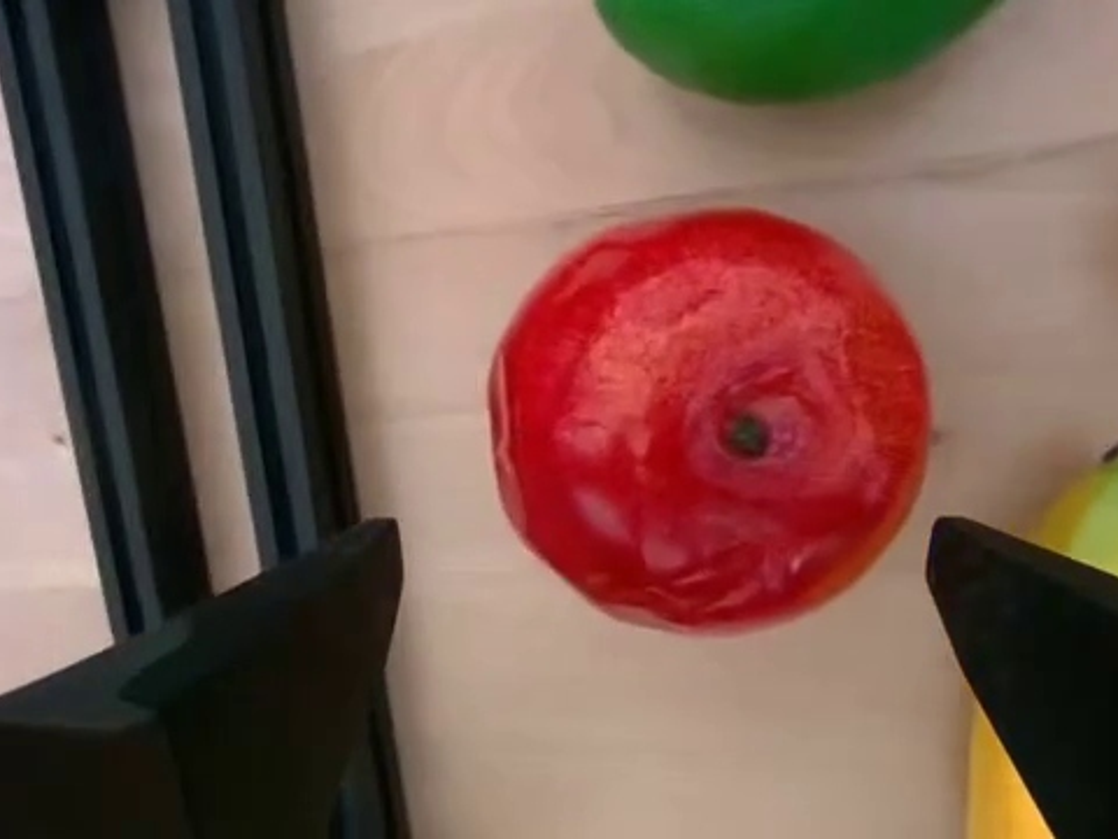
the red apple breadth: 6.8 cm
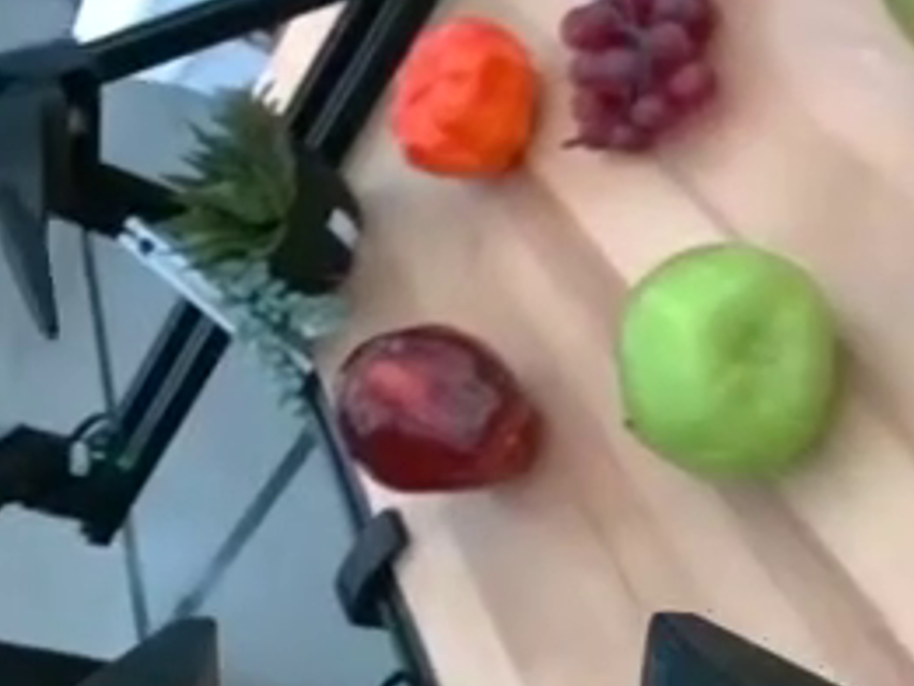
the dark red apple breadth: 8.3 cm
